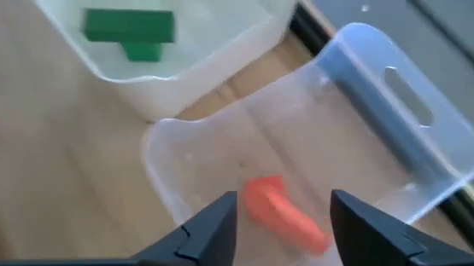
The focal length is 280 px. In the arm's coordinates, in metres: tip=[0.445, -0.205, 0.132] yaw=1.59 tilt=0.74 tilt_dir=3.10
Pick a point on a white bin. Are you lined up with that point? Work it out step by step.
White bin: pixel (230, 30)
Spot straight below the gripper: (263, 234)
Gap right in the image: about -0.038 m
Gap up in the image: about 0.217 m
Image right, in the arm's axes = (cos(yaw), sin(yaw)) = (cos(1.59), sin(1.59)) = (-0.019, 1.000)
Image up, in the arm's axes = (-sin(yaw), cos(yaw)) = (-1.000, -0.019)
Move = gap right * image right + gap up * image up = -0.038 * (-0.019, 1.000) + 0.217 * (-1.000, -0.019) = (-0.216, -0.042) m
New position = tip + move = (0.445, -0.205) + (-0.216, -0.042) = (0.229, -0.247) m
Length of the move = sqrt((-0.216)^2 + (-0.042)^2) = 0.220 m
Lined up (within 0.02 m)? 0.220 >= 0.02, so no
